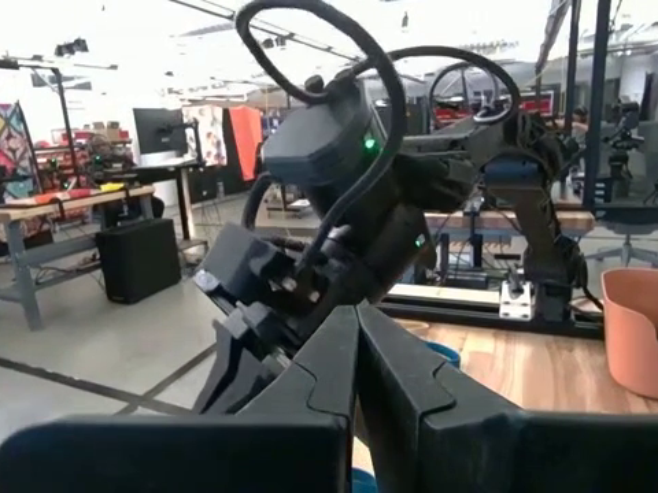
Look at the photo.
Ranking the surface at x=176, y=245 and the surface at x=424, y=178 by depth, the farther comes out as the surface at x=176, y=245.
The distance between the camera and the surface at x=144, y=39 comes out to 4.93 meters.
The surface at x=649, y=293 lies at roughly 0.66 meters from the camera.
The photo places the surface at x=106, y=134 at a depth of 4.62 meters.
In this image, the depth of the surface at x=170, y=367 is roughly 2.55 meters.
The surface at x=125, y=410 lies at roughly 2.14 meters from the camera.
